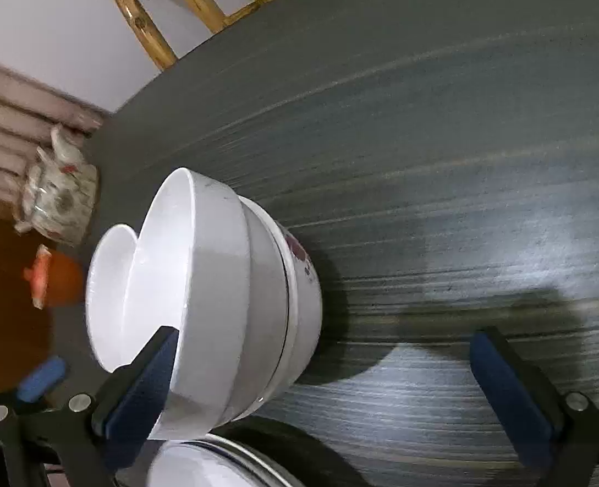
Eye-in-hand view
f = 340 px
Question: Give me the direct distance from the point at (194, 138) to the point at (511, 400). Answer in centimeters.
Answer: I'd say 32.1 centimeters.

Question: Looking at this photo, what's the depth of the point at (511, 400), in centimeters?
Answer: 6.9 centimeters.

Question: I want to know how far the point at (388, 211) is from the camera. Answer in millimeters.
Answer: Estimated at 181 millimeters.

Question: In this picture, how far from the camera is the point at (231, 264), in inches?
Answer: Approximately 4.5 inches.

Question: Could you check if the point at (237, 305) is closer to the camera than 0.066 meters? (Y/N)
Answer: N

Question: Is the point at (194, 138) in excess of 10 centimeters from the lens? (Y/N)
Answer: Y

